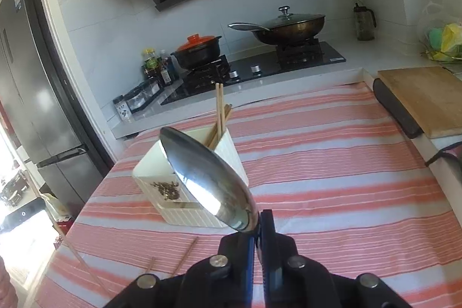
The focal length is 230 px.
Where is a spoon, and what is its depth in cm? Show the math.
Location: (206, 175)
Endpoints: (161, 128), (255, 227)
Apparent span = sqrt((255 - 161)^2 + (227 - 128)^2) = 137 px
Physical span ≈ 6.1 cm
Distance = focal length * physical span / apparent span = 230 * 6.1 / 137 = 10.2 cm
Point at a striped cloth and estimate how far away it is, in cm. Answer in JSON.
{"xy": [344, 184], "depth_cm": 37.2}
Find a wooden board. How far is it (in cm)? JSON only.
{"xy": [445, 107], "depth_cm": 33.0}
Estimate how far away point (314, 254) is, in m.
0.291
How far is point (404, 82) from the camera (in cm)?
45.1
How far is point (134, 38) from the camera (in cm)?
109.0
